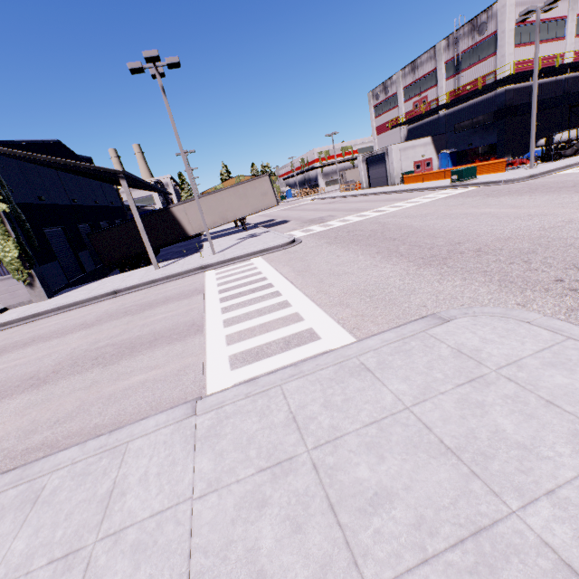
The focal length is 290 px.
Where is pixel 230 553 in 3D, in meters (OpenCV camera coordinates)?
(-0.49, 2.17, 2.38)

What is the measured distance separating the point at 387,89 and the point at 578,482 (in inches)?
2195

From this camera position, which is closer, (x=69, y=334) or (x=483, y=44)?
(x=69, y=334)

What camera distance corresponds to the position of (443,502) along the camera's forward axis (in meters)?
2.37

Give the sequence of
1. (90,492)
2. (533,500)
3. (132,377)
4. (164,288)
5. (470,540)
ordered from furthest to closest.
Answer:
(164,288)
(132,377)
(90,492)
(533,500)
(470,540)

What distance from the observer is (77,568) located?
2520mm

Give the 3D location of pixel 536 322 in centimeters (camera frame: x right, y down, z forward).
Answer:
(365, 49, 429)

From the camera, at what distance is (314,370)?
441 centimetres

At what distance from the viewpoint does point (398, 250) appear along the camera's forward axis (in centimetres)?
1051

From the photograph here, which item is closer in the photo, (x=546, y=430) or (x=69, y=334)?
(x=546, y=430)

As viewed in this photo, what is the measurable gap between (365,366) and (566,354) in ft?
7.99

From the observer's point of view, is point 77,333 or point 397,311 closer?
point 397,311

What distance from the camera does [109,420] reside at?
4844 mm

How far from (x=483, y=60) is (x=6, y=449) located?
45.2 m

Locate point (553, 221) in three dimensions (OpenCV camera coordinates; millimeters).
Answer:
(8768, -2271, 9625)

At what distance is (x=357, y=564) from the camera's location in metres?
2.12

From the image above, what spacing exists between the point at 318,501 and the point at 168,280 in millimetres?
13504

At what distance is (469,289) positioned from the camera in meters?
6.37

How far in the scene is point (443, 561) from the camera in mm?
2033

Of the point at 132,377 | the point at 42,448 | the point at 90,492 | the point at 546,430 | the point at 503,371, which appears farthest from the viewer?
the point at 132,377

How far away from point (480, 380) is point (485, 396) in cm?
28

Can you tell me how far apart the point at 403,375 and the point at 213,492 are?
2.65 m

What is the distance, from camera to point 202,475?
3133 mm
